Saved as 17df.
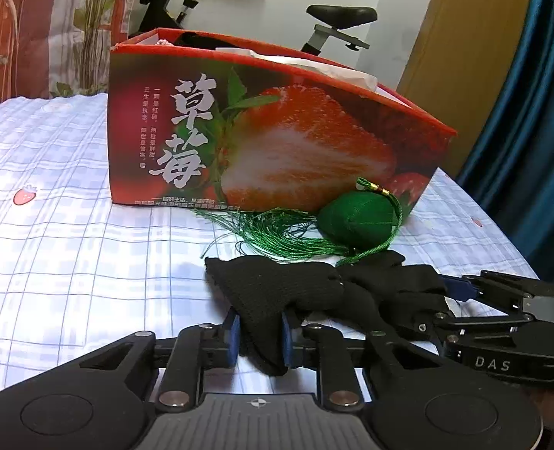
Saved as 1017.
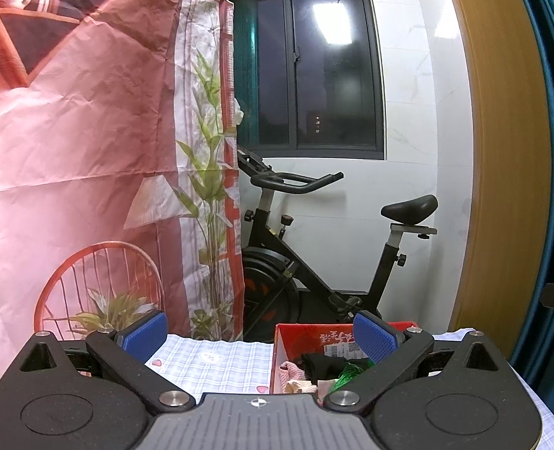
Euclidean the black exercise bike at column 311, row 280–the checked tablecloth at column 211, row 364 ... 72.5 cm
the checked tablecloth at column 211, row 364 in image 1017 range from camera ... 61.1 cm
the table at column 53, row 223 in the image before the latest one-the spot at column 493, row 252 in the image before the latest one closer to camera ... the table at column 53, row 223 in the image before the latest one
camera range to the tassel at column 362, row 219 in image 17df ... 22.4 cm
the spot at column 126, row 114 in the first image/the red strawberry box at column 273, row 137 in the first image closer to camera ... the spot at column 126, row 114 in the first image
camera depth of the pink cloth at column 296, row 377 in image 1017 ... 43.4 cm
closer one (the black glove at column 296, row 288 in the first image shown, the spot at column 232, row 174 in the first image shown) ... the black glove at column 296, row 288 in the first image shown
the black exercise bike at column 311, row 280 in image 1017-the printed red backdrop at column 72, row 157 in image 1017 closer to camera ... the printed red backdrop
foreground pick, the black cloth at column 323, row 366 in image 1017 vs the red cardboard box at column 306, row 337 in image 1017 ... the black cloth
